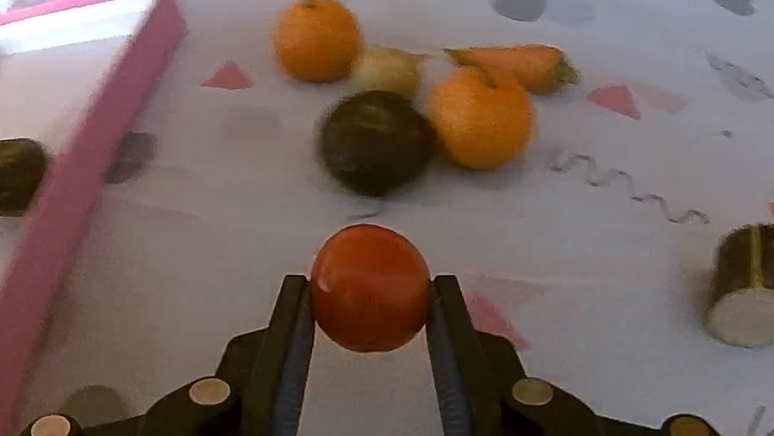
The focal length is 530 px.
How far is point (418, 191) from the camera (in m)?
0.195
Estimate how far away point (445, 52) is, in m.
0.250
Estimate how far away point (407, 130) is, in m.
0.189
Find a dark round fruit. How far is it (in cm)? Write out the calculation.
Location: (377, 143)
Opposite edges: (335, 105), (413, 180)
Size in pixels = √((413 − 335)² + (180 − 105)²) = 108 px
True size ≈ 4.1 cm
Distance from the camera = focal length × true size ÷ size in pixels = 530 × 4.1 ÷ 108 = 20.1 cm
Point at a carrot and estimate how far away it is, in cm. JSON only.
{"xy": [540, 66], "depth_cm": 21.5}
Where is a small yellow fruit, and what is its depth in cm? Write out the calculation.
Location: (382, 70)
Opposite edges: (352, 67), (421, 76)
Size in pixels = √((421 − 352)² + (76 − 67)²) = 70 px
True size ≈ 2.9 cm
Distance from the camera = focal length × true size ÷ size in pixels = 530 × 2.9 ÷ 70 = 22.0 cm
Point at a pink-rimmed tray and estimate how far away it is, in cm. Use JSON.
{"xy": [46, 54], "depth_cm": 28.6}
